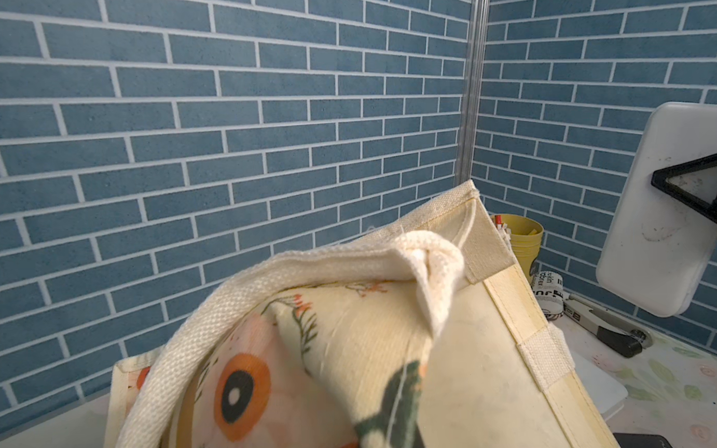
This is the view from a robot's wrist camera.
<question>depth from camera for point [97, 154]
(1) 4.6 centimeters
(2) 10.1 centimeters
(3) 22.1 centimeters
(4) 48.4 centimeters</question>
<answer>4</answer>
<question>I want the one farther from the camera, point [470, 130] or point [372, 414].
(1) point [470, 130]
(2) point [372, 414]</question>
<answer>1</answer>
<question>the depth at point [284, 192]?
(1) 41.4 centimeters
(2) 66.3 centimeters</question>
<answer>2</answer>
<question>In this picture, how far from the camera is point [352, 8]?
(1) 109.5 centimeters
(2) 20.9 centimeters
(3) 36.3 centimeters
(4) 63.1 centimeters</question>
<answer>4</answer>
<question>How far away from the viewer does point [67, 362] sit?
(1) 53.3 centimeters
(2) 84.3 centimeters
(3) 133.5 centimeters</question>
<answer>1</answer>
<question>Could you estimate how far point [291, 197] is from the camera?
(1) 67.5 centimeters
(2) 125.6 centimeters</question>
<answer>1</answer>
